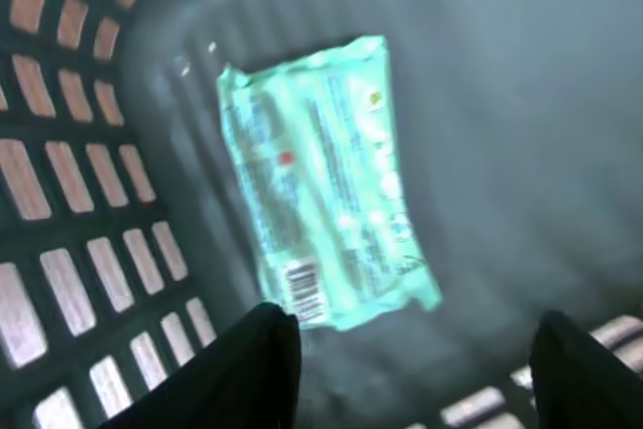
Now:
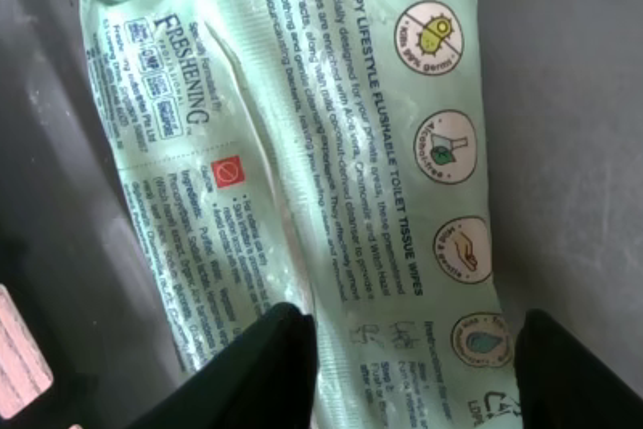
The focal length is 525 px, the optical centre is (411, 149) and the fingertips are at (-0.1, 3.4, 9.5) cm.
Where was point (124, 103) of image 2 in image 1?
[242, 129]
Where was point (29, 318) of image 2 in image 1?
[175, 240]
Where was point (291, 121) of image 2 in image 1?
[314, 136]
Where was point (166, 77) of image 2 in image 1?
[262, 118]
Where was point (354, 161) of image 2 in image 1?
[342, 152]
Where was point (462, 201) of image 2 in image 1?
[387, 165]
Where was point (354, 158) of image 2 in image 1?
[342, 151]
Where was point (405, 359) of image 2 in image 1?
[365, 243]
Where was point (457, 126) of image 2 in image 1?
[384, 134]
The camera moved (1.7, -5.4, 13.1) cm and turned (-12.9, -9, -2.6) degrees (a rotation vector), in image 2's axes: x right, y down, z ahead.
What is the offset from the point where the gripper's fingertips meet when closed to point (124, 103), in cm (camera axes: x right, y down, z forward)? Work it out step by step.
In image 1: (242, 129)
Lens distortion: small
With the camera's turn undone = (242, 129) rotated by (12.9, 9, 2.6) degrees = (329, 4)
Disparity in x = 329 - 124 = 205 px
Pixels from centre = 329 - 411 = -82 px
Depth = (focal length × move right - pixels from centre × move ahead) / disparity = (525 × 1.7 - (-82) × 13.1) / 205 = (892.5 - (-1074.2)) / 205 = 1966.7 / 205 = 9.6 cm
Right of the camera = (x - centre x) × depth / focal length = (124 - 411) × 9.6 / 525 = -5.2 cm
Down from the camera = (y - centre y) × depth / focal length = (103 - 149) × 9.6 / 525 = -0.8 cm
From the fingertips = (right, down, depth) - fingertips = (-5.2, -0.8, 9.6) - (-0.1, 3.4, 9.5) = (-5.1, -4.2, 0.1) cm
Would the fingertips close on that exact spot? no
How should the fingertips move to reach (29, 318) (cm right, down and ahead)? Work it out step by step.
In image 1: (175, 240)
Lens distortion: small
With the camera's turn undone = (175, 240) rotated by (12.9, 9, 2.6) degrees = (270, 111)
Disparity in x = 270 - 29 = 241 px
Pixels from centre = 270 - 411 = -141 px
Depth = (focal length × move right - pixels from centre × move ahead) / disparity = (525 × 1.7 - (-141) × 13.1) / 241 = (892.5 - (-1847.1)) / 241 = 2739.6 / 241 = 11.4 cm
Right of the camera ≈ -8.4 cm
Down from the camera ≈ 3.8 cm
From the fingertips = (right, down, depth) - fingertips = (-8.4, 3.8, 11.4) - (-0.1, 3.4, 9.5) = (-8.3, 0.4, 1.9) cm
Would the fingertips close on that exact spot? no
